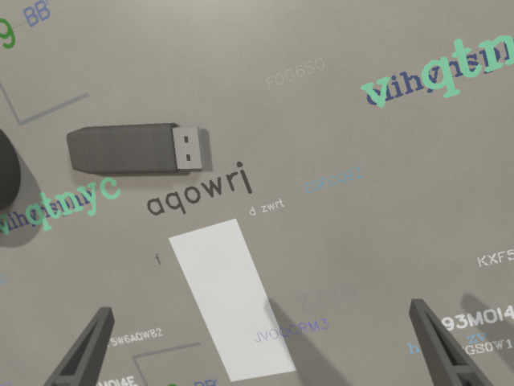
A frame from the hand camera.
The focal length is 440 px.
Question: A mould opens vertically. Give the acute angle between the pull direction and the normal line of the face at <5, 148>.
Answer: 90 degrees

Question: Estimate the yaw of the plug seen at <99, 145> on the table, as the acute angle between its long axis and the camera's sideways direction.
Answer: 4 degrees

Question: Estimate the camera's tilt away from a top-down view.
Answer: 22 degrees

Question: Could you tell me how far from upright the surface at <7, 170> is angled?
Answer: 0 degrees

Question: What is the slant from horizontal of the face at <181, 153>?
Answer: 0 degrees

